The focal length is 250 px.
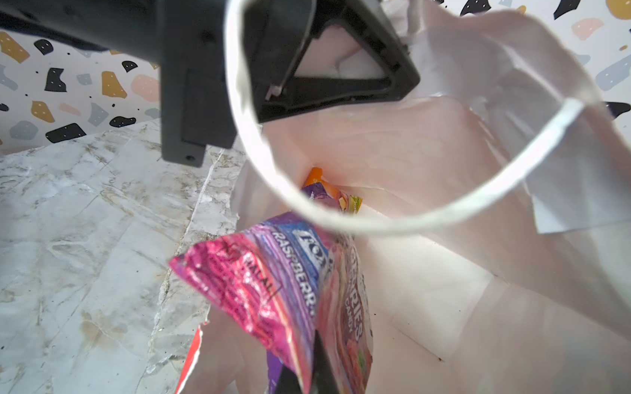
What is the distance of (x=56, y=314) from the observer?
26.3cm

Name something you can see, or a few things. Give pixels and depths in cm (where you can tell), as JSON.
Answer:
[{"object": "orange packet", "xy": [315, 175]}, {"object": "purple packet", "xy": [263, 280], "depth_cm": 7.1}, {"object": "cord handle", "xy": [419, 218]}]

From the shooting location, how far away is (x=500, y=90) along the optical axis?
10.1 centimetres

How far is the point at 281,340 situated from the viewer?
0.220 feet

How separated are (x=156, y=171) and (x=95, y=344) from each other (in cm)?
26.1

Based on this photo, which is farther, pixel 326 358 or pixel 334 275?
pixel 334 275

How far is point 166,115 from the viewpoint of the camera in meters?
0.072

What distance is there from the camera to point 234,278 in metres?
0.070

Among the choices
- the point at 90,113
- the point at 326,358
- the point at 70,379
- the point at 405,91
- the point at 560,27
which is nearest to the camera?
the point at 326,358

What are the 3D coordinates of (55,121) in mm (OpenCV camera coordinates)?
(-503, -136, 465)

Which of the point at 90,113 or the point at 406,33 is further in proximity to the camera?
the point at 90,113

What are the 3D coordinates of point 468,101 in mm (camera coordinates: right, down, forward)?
(70, -41, 118)

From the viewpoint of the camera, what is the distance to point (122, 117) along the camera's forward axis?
21.26 inches

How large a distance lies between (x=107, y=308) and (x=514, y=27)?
15.65 inches

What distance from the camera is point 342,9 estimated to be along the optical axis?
0.078 metres

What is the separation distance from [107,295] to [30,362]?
3.03 inches

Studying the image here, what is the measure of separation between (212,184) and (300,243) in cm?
38.3

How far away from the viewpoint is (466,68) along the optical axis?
0.346ft
